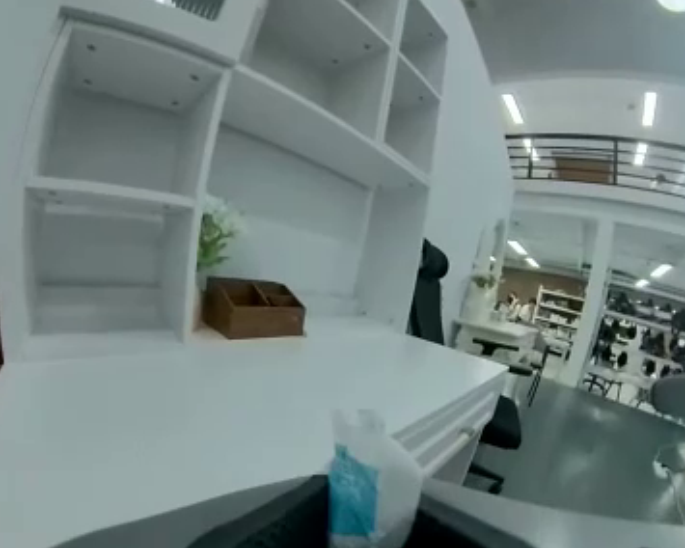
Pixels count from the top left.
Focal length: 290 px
[request] At what distance from the camera does point <276, 276> appear? In feet, please. Just the number.
[reply] 2.8
[request] At what distance from the camera does point <502, 230> appear? In feet, please. Just the number.
[reply] 7.8
[request] At what distance from the camera does point <464, 176> appear? In feet, please. Just the number.
[reply] 5.4
[request] At what distance from the camera does point <236, 132> appear? In feet, please. Just the number.
[reply] 2.4
[request] At what distance from the camera does point <585, 153> appear? In feet, please. Just the number.
[reply] 12.3
[request] At what distance from the camera does point <452, 126> appear? In feet, please. Just the number.
[reply] 4.8
[request] Point <394, 139> closer than 2ft to the lens? Reply YES or NO.
[reply] NO
